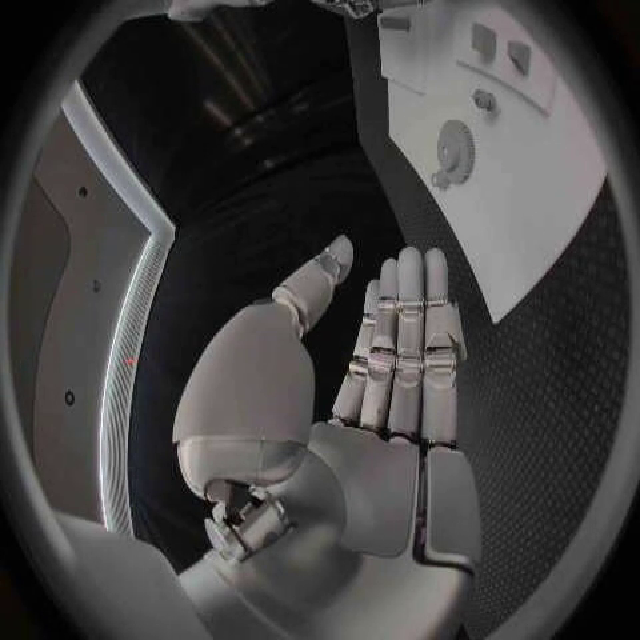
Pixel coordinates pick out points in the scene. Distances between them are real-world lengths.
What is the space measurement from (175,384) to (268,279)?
0.82 meters

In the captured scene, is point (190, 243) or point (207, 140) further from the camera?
point (190, 243)

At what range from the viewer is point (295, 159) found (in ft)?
3.71

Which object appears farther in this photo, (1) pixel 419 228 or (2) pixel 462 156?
(1) pixel 419 228

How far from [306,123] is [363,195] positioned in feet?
1.81

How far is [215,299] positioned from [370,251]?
92.0 cm

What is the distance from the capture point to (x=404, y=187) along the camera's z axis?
0.32 m

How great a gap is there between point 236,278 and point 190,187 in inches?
35.04

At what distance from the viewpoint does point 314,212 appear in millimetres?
998

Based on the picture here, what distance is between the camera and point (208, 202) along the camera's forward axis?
1.28 m

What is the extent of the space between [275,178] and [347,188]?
0.61 metres

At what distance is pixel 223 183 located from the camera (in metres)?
1.17

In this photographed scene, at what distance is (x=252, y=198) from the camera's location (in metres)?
1.21

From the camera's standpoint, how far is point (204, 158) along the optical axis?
0.93 m

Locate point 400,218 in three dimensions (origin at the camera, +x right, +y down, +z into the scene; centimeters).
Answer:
(19.3, -20.3, 39.1)

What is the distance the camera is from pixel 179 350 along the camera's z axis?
0.97 m

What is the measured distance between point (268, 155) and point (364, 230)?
86.6 cm

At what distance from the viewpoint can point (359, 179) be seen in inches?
39.48

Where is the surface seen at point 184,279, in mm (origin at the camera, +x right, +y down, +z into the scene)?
(-1070, -262, 1154)

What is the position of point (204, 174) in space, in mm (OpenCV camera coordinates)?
(-906, -913, 1041)

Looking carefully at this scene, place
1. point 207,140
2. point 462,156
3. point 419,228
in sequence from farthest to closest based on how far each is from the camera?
1. point 207,140
2. point 419,228
3. point 462,156

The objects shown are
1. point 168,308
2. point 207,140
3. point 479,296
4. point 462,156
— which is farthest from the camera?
point 168,308

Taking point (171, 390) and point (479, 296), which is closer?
point (479, 296)
